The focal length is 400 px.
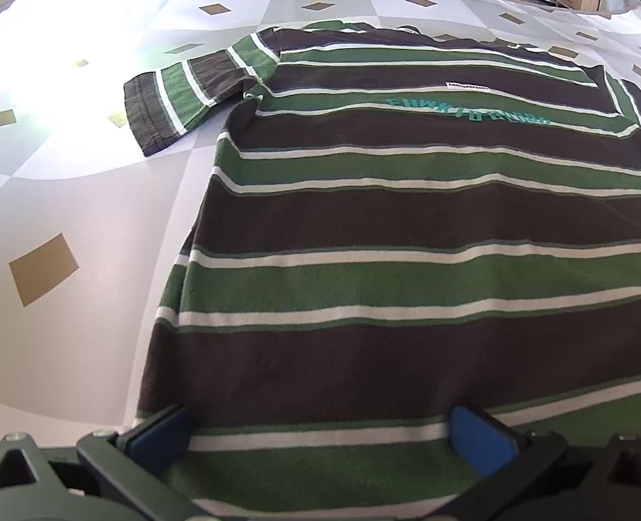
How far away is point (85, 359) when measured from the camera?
0.171 metres

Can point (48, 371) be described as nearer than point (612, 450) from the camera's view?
No

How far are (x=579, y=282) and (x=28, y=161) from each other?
422 millimetres

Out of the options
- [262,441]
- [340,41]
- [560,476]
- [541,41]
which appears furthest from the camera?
[541,41]

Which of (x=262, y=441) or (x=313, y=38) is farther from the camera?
(x=313, y=38)

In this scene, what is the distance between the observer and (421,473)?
5.15 inches

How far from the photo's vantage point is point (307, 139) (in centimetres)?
25.4

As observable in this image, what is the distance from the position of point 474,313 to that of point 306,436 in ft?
0.301

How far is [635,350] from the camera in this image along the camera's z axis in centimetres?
15.4

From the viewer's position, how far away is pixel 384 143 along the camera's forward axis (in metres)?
0.251

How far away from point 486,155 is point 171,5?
0.627 meters

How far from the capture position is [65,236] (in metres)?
0.228

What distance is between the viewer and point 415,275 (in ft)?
0.611

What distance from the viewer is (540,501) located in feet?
0.183

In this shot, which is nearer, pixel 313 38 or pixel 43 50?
pixel 313 38

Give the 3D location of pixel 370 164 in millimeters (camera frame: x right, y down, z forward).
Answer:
(30, -58, 236)

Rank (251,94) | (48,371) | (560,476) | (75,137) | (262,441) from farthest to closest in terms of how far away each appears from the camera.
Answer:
(75,137), (251,94), (48,371), (262,441), (560,476)

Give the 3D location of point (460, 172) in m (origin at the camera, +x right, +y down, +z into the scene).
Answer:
(0.085, -0.056, 0.234)

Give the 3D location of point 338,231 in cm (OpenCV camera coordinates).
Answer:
(0.9, -1.5, 20.2)

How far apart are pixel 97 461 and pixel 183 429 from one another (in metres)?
0.052

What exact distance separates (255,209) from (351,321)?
0.281 feet

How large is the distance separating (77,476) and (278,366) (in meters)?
0.095

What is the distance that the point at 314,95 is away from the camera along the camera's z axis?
292 millimetres
